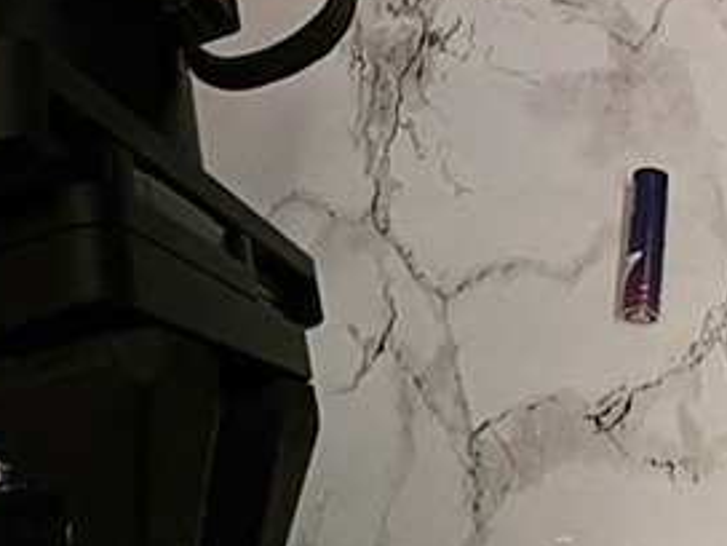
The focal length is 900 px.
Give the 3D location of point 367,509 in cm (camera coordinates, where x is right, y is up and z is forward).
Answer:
(0.1, -6.5, 24.1)

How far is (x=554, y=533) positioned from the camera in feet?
0.729

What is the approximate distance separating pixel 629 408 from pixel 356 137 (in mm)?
122

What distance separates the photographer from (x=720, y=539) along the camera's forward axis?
20.7cm

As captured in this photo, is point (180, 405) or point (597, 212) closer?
point (180, 405)

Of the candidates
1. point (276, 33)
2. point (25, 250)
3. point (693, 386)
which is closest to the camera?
point (25, 250)

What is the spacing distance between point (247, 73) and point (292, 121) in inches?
5.64

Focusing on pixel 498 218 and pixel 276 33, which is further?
pixel 276 33

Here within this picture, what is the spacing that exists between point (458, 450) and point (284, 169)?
111 millimetres

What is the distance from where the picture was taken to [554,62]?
0.276m

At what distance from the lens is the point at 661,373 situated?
229mm

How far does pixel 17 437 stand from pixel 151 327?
0.020 meters

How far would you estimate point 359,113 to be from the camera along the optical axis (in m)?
0.293

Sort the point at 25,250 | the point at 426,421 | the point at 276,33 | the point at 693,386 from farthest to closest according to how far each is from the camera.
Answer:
the point at 276,33 → the point at 426,421 → the point at 693,386 → the point at 25,250

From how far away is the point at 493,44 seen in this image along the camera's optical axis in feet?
0.940

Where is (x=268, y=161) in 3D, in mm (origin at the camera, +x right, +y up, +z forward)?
(-31, 37, 297)

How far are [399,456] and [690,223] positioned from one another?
104 mm

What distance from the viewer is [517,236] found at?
0.846 ft

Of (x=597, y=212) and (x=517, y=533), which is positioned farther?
(x=597, y=212)

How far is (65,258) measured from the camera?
9.2cm

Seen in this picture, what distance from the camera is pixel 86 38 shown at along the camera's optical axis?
0.125 meters

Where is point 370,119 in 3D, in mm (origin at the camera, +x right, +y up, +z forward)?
(2, 50, 291)

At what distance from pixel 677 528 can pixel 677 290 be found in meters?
0.064
